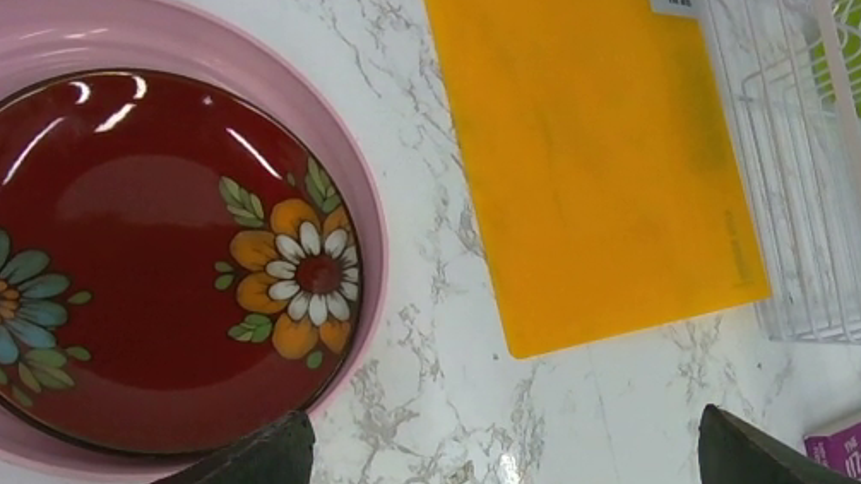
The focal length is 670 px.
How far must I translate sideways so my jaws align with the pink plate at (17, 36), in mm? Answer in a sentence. The left/right gap between the gripper fingers and the pink plate at (17, 36) measures 187 mm left.
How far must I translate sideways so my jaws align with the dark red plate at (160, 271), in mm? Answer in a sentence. The left/right gap between the gripper fingers and the dark red plate at (160, 271) measures 142 mm left.
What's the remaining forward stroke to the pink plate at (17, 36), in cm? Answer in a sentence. Counting only the direction the gripper points, the pink plate at (17, 36) is ahead of the jaw tips by 17.3 cm.
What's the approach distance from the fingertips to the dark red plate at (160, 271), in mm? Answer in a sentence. Along where the gripper points, the separation between its tips and the dark red plate at (160, 271) is 117 mm.
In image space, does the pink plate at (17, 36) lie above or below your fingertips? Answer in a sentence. The pink plate at (17, 36) appears above the fingertips in the 2D image.
